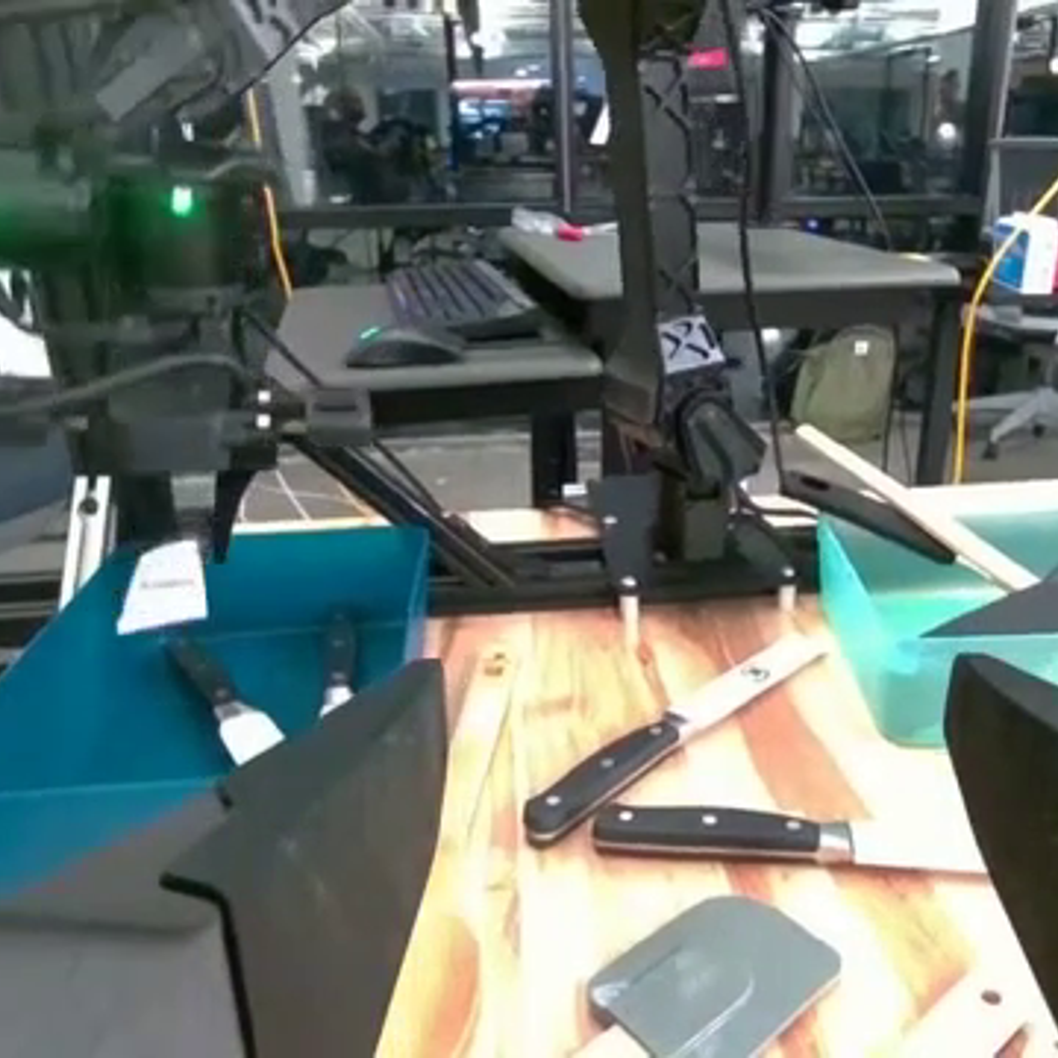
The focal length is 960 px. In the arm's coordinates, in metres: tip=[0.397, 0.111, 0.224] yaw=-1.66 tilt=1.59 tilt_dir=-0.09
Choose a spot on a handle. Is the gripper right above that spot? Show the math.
Handle: at (642, 747)
Where the gripper would land: below the picture
Offset right in the picture ≈ -0.014 m
Offset up in the picture ≈ 0.316 m
Picture right, in the arm's axes = (cos(yaw), sin(yaw)) = (cos(-1.66), sin(-1.66)) = (-0.089, -0.996)
Picture up, in the arm's axes = (-sin(yaw), cos(yaw)) = (0.996, -0.089)
Move = offset right × picture right + offset up × picture up = -0.014 × (-0.089, -0.996) + 0.316 × (0.996, -0.089) = (0.316, -0.014) m
Target = tip + move = (0.397, 0.111) + (0.316, -0.014) = (0.713, 0.097) m
Distance to move = √(0.316² + (-0.014)²) = 0.316 m
Lined up (within 0.02 m)? 0.316 ≥ 0.02, so no
